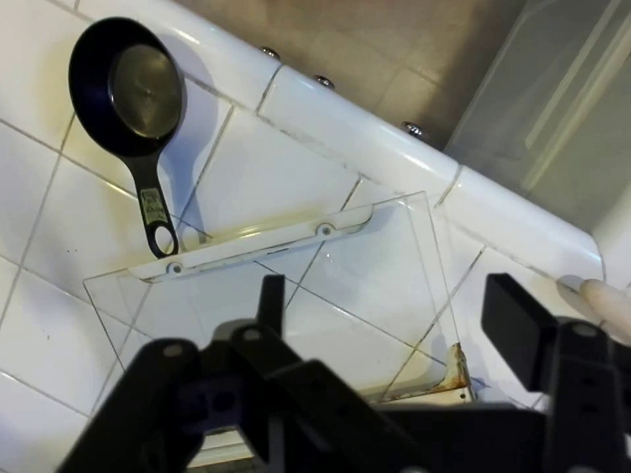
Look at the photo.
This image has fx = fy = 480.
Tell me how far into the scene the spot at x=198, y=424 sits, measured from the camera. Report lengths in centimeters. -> Depth: 11.3 cm.
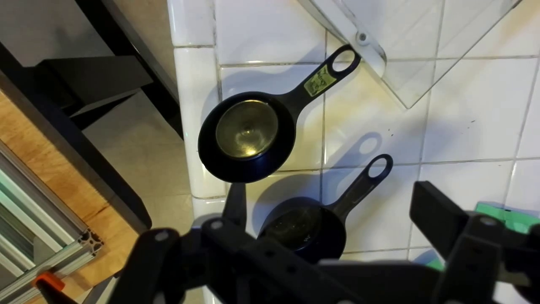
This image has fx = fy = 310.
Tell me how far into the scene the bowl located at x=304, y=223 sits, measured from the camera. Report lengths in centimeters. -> Depth: 34.8 cm.
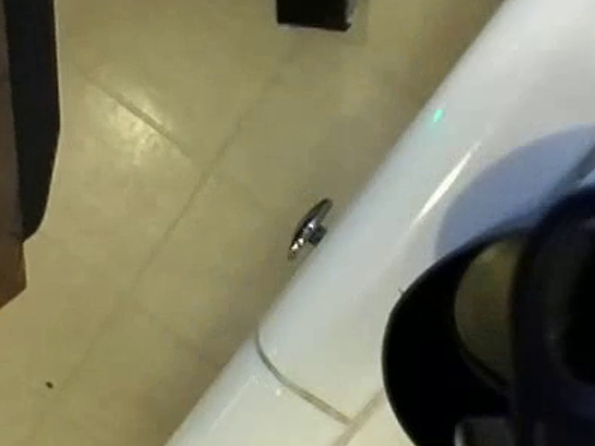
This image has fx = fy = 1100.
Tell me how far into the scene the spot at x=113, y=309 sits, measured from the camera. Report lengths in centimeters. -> Depth: 147.9 cm.
